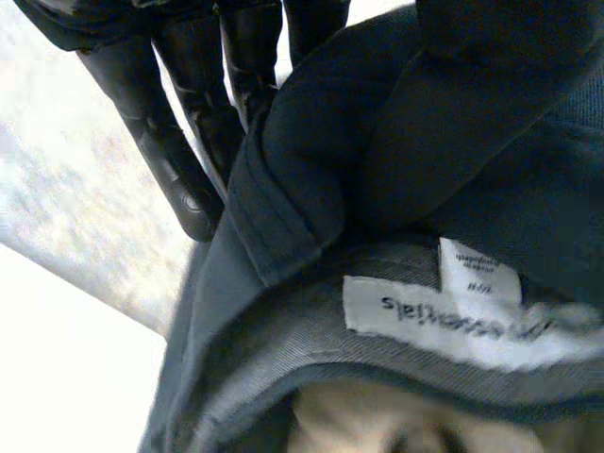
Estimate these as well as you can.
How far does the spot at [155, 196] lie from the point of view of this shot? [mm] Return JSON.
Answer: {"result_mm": 487}
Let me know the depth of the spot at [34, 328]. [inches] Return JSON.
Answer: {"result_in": 14.7}
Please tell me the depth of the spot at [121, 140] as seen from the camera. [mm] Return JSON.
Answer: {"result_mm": 468}
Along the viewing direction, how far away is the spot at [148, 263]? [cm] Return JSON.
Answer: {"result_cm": 49.7}
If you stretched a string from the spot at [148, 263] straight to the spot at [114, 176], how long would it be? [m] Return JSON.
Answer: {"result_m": 0.121}
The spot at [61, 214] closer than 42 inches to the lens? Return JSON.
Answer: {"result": true}
